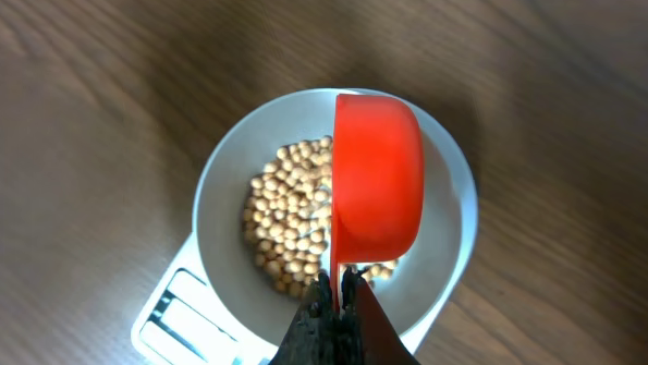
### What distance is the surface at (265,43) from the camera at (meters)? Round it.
0.26 meters

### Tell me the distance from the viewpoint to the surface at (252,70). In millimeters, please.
260 millimeters

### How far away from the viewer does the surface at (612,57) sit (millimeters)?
244 millimeters

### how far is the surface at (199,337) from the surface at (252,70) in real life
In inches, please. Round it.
7 inches

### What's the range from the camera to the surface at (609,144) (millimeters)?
236 millimeters

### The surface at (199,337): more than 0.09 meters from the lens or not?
yes

